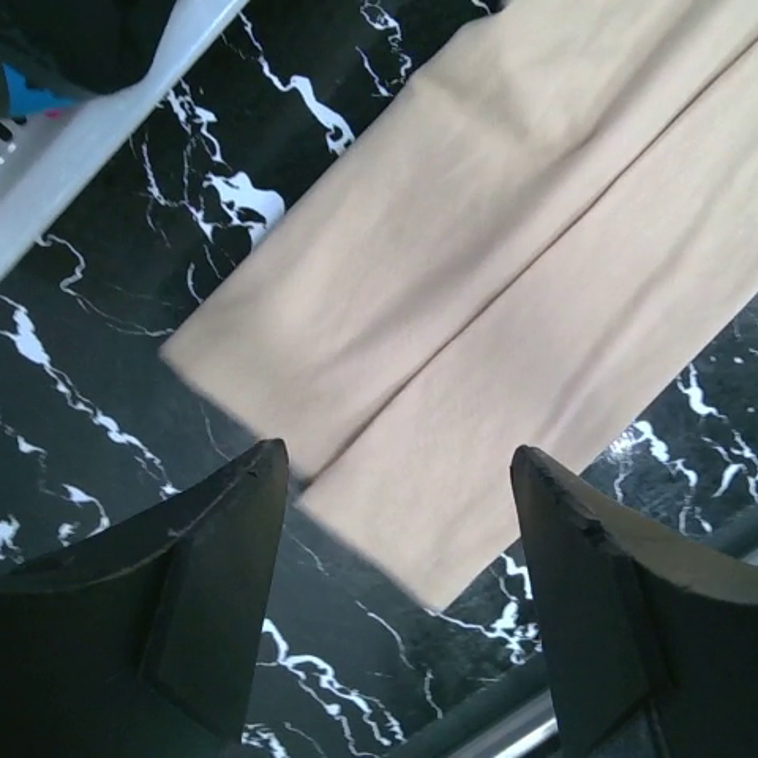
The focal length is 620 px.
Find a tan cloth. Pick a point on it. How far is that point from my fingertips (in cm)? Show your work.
Where the fingertips would meet: pixel (400, 465), depth: about 14.9 cm
Tan cloth: pixel (589, 180), depth: about 30.6 cm
Ahead = object depth - fingertip depth = 30.6 - 14.9 = 15.7 cm
Right of the fingertips: about 9.2 cm
Down from the fingertips: about -12.1 cm
Straight-line distance = sqrt(ahead^2 + right^2 + down^2) = sqrt(15.7^2 + 9.2^2 + (-12.1)^2) = 21.9 cm
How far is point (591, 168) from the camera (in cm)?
30.5
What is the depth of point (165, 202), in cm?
28.9
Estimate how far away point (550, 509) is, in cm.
12.0
